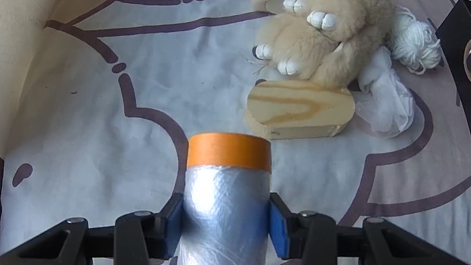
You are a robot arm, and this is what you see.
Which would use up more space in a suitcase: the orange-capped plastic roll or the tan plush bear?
The tan plush bear.
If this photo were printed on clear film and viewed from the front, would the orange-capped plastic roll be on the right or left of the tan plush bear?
Left.
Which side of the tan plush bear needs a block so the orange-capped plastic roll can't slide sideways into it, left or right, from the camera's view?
Left.
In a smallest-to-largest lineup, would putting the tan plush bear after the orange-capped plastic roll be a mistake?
No.
